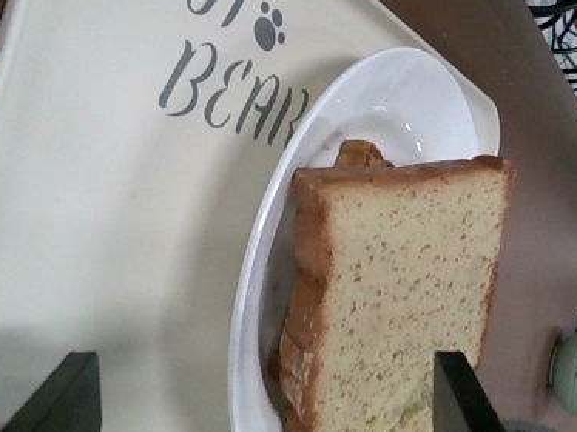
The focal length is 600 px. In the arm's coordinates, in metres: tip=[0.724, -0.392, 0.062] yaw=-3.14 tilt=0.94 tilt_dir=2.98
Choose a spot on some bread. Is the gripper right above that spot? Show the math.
Bread: pixel (395, 243)
Where the gripper would land: (121, 302)
Offset right in the image ≈ 0.091 m
Offset up in the image ≈ 0.003 m
Image right, in the arm's axes = (cos(yaw), sin(yaw)) = (cos(-3.14), sin(-3.14)) = (-1.000, -0.002)
Image up, in the arm's axes = (-sin(yaw), cos(yaw)) = (0.002, -1.000)
Move = offset right * image right + offset up * image up = 0.091 * (-1.000, -0.002) + 0.003 * (0.002, -1.000) = (-0.091, -0.003) m
New position = tip + move = (0.724, -0.392) + (-0.091, -0.003) = (0.633, -0.395) m
Length of the move = sqrt((-0.091)^2 + (-0.003)^2) = 0.091 m
Lined up (within 0.02 m)? 0.091 >= 0.02, so no
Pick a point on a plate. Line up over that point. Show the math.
Plate: pixel (398, 99)
Where the gripper would land: (121, 302)
Offset right in the image ≈ 0.155 m
Offset up in the image ≈ 0.051 m
Image right, in the arm's axes = (cos(yaw), sin(yaw)) = (cos(-3.14), sin(-3.14)) = (-1.000, -0.002)
Image up, in the arm's axes = (-sin(yaw), cos(yaw)) = (0.002, -1.000)
Move = offset right * image right + offset up * image up = 0.155 * (-1.000, -0.002) + 0.051 * (0.002, -1.000) = (-0.155, -0.051) m
New position = tip + move = (0.724, -0.392) + (-0.155, -0.051) = (0.569, -0.443) m
Length of the move = sqrt((-0.155)^2 + (-0.051)^2) = 0.163 m
Already lined up (within 0.02 m)? 0.163 >= 0.02, so no
